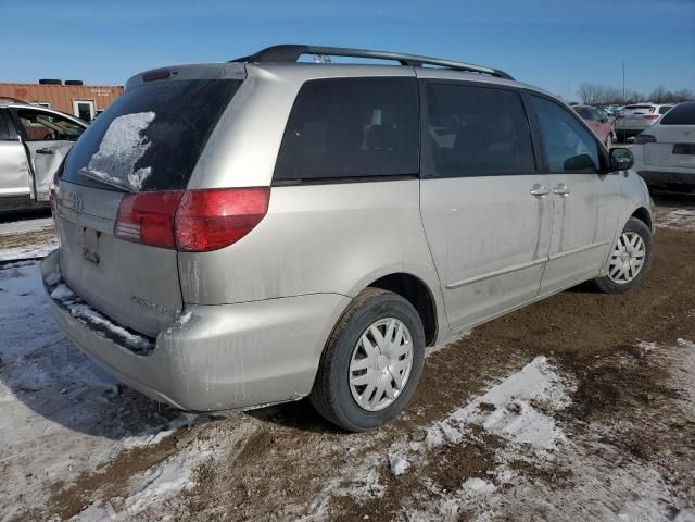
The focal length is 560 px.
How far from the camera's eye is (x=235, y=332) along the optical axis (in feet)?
7.19

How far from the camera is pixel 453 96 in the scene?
10.4ft

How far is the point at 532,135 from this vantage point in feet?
11.9

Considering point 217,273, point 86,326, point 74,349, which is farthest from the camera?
point 74,349

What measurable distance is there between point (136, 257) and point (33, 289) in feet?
10.4

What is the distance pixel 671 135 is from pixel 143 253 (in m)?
8.74

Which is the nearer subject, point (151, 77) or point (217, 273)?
point (217, 273)

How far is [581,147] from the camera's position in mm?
4105

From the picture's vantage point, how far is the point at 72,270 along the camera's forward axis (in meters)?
2.87

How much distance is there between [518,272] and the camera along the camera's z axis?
3482 millimetres

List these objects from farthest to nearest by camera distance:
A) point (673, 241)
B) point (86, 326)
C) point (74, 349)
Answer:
1. point (673, 241)
2. point (74, 349)
3. point (86, 326)

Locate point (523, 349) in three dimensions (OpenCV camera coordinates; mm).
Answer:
(1189, 597, 3799)

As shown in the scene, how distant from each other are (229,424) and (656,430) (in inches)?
84.7

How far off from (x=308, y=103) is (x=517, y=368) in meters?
2.11

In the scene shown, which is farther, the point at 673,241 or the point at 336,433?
the point at 673,241

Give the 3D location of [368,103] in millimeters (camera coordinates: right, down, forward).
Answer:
(102, -757, 2719)

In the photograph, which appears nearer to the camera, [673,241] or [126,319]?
[126,319]

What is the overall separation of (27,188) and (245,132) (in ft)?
22.8

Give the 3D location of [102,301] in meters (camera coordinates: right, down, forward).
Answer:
(-1.13, 0.19, 2.60)

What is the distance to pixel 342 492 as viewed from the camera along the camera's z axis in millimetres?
2373

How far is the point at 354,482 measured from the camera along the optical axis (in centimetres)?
243

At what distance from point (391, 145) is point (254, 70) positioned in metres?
0.75

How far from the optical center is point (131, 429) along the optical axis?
111 inches
